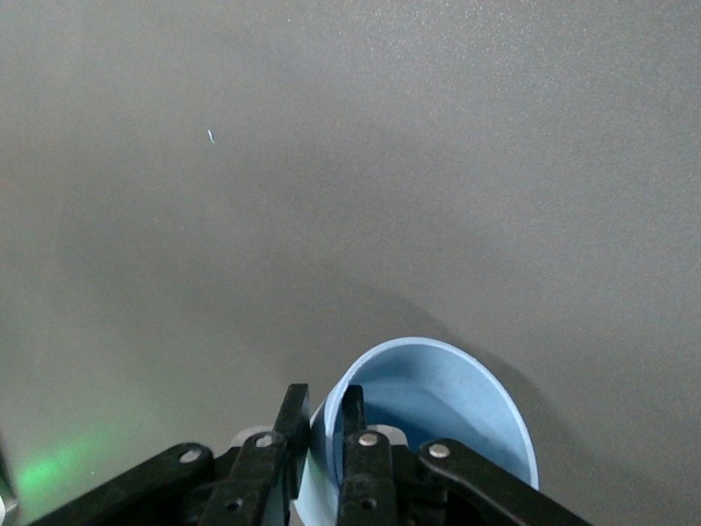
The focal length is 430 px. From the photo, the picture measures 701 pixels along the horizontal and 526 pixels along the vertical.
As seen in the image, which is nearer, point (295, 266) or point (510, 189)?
point (510, 189)

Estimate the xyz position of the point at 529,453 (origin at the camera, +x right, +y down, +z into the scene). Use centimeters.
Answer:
(6.6, 6.9, 15.7)

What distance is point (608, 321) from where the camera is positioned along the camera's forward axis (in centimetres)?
17.0

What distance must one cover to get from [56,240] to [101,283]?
65mm

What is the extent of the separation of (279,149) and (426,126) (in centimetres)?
8.4

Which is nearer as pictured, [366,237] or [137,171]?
[366,237]

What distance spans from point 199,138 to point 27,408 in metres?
0.38

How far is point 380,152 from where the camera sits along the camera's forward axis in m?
0.20

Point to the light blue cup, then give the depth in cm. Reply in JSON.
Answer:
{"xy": [438, 384], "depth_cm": 18.8}

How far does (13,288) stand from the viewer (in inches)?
15.97

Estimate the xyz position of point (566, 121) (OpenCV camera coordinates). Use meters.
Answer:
(0.084, -0.058, 0.165)

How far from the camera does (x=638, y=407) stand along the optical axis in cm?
17.0

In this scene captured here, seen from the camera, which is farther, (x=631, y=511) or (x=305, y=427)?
(x=631, y=511)

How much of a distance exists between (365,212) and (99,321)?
26.1 centimetres

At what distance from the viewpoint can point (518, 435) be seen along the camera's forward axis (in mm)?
162

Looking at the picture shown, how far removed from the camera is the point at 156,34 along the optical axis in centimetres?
26.1

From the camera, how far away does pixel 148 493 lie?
0.320 ft

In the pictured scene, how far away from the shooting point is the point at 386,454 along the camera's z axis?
11.2cm
